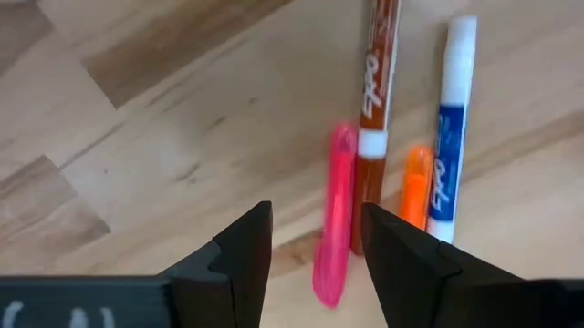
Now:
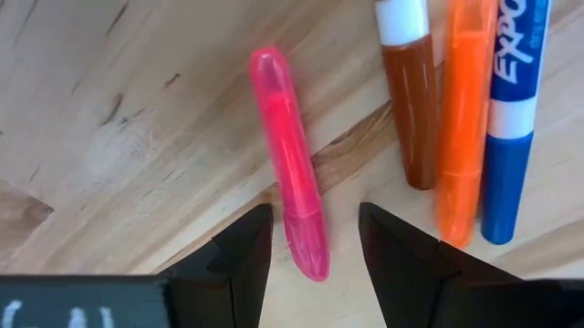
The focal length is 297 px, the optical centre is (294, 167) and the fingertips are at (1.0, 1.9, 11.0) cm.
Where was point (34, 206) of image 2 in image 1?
[98, 226]
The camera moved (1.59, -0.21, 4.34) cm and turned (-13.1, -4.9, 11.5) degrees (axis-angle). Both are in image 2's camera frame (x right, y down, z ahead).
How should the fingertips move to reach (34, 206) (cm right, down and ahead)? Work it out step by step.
Same point in image 1: (98, 226)
Lens distortion: small
Without the rotation = (98, 226) rotated by (13.1, 4.9, -11.5) degrees = (146, 189)
Parallax in x = 146 - 34 = 112 px
Pixels from centre = 146 - 294 = -148 px
Depth = (focal length · move right - pixels from centre · move ahead) / parallax = (297 · 1.59 - (-148) · 4.34) / 112 = (472.23 - (-642.32)) / 112 = 1114.55 / 112 = 10.0 cm
Right of the camera = (x - centre x) · depth / focal length = (34 - 294) · 10.0 / 297 = -8.8 cm
Down from the camera = (y - centre y) · depth / focal length = (206 - 167) · 10.0 / 297 = 1.3 cm
Offset = (right, down, depth) - fingertips = (-8.8, 1.3, 10.0) - (1.0, 1.9, 11.0) = (-9.8, -0.6, -1.0) cm
Between the fingers? no
